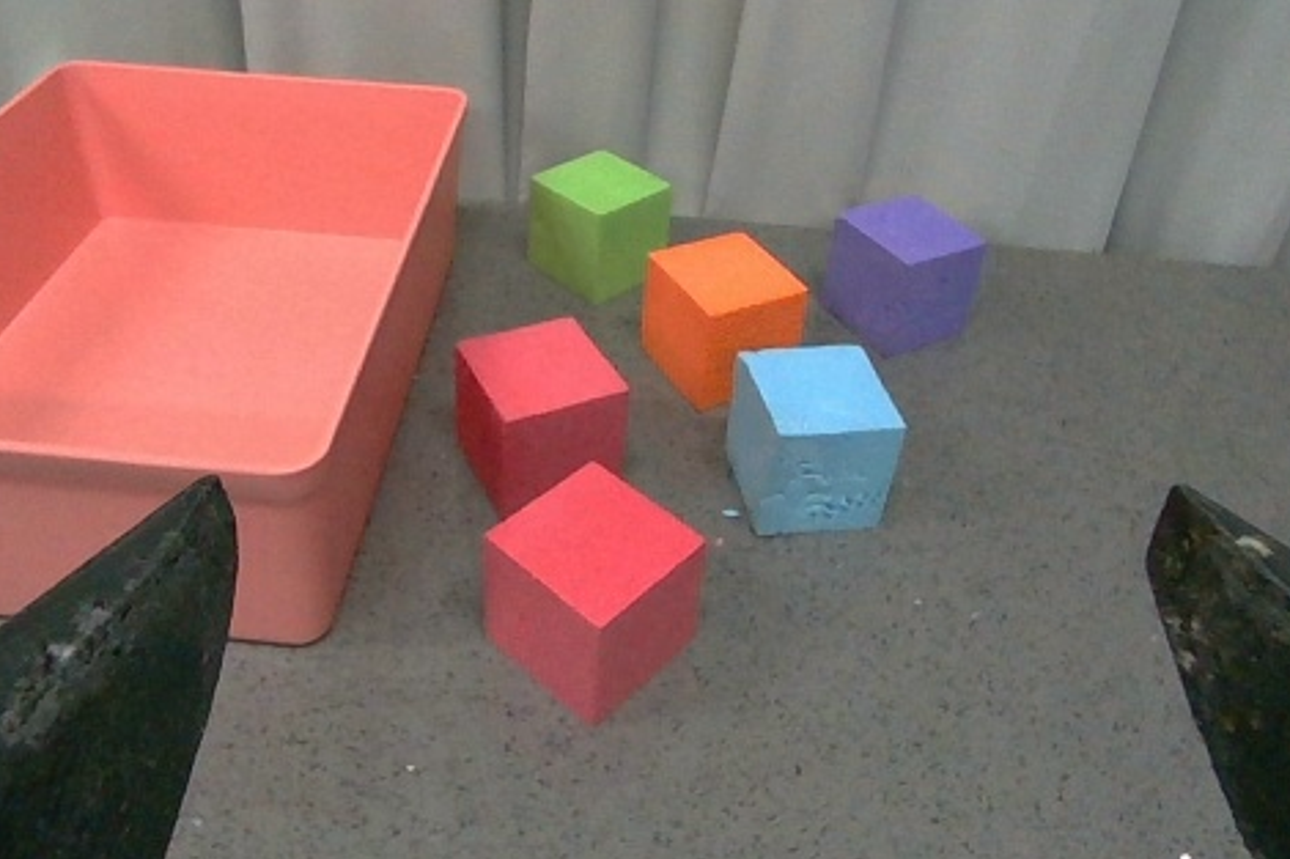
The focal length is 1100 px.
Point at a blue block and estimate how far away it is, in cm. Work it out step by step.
Position in the image: (813, 434)
Edges: (810, 347), (822, 527)
Apparent size = √((822 - 810)² + (527 - 347)²) = 180 px
Actual size ≈ 8.1 cm
Distance = focal length × actual size / apparent size = 1100 × 8.1 / 180 = 49.5 cm
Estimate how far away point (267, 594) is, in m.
0.399
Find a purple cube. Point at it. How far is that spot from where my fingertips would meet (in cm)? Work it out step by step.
Where the fingertips would meet: pixel (679, 551), depth ≈ 10.2 cm
Purple cube: pixel (904, 264), depth ≈ 57.7 cm
Ahead = object depth - fingertip depth = 57.7 - 10.2 = 47.5 cm
Right of the fingertips ≈ 16.0 cm
Down from the fingertips ≈ -5.1 cm
Total distance = √(ahead² + right² + down²) = √(47.5² + 16.0² + (-5.1)²) = 50.4 cm
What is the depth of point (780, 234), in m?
0.716
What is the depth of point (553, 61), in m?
0.667
